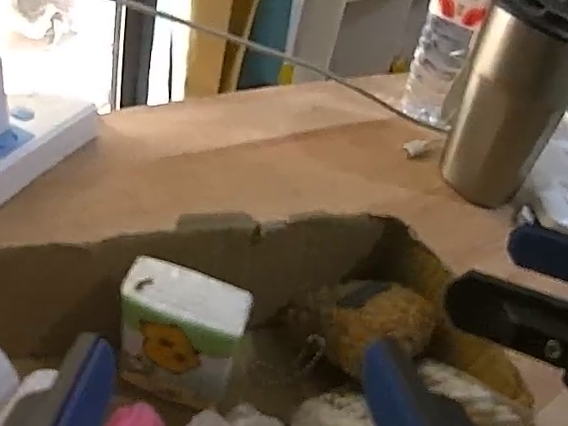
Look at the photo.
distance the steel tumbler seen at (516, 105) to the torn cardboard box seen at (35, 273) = 319 millimetres.
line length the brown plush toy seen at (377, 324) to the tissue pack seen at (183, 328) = 81 millimetres.
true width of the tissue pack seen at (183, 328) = 48 millimetres.
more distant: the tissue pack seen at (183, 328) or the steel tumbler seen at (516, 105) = The steel tumbler.
